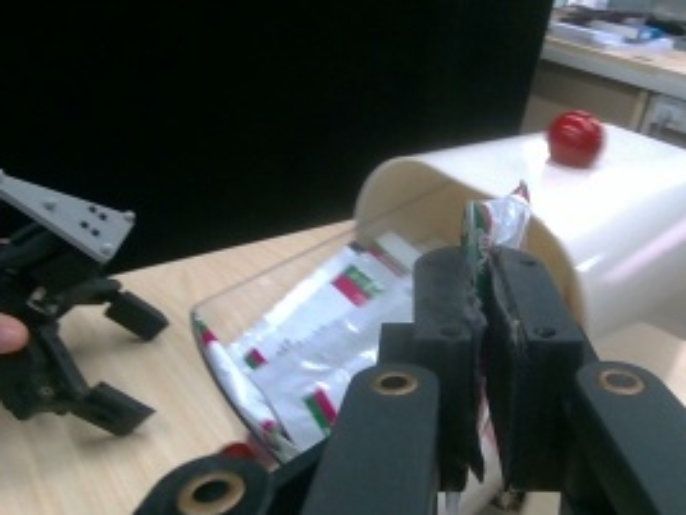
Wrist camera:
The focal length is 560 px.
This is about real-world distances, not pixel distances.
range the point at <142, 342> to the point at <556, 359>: 40.8 centimeters.
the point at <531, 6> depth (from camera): 120.0 centimeters.
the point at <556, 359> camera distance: 7.4 centimeters.
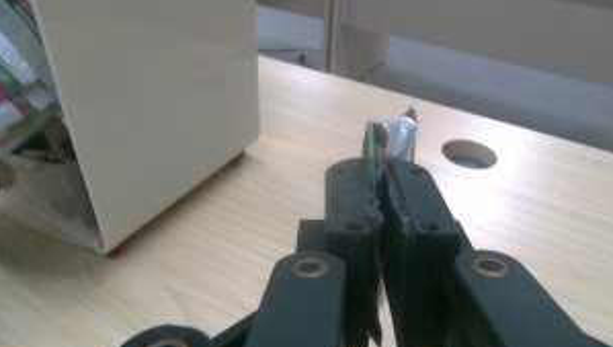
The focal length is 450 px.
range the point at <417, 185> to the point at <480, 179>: 29.2 centimeters.
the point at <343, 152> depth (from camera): 38.5 centimeters.
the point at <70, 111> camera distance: 21.2 centimeters.
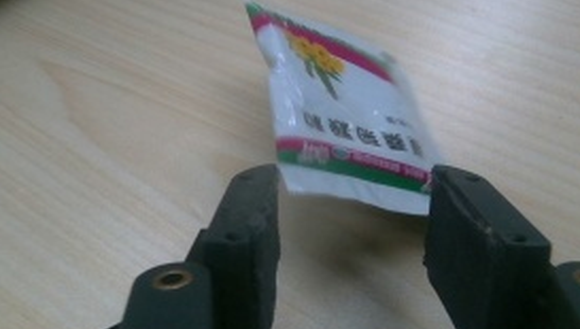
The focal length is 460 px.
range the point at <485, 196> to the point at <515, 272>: 1.8 centimeters.
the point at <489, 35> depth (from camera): 19.3 centimeters.
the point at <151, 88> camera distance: 17.2 centimeters.
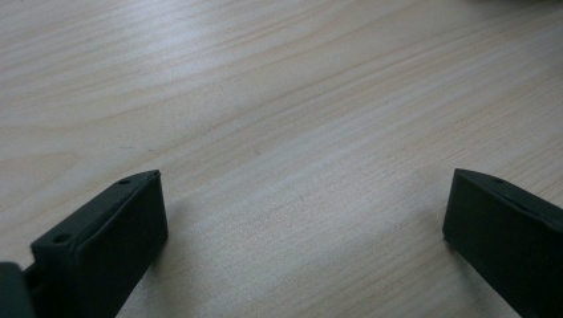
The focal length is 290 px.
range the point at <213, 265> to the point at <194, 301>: 1.2 centimeters.
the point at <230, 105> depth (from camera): 13.3 centimeters.
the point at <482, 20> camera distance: 16.4 centimeters.
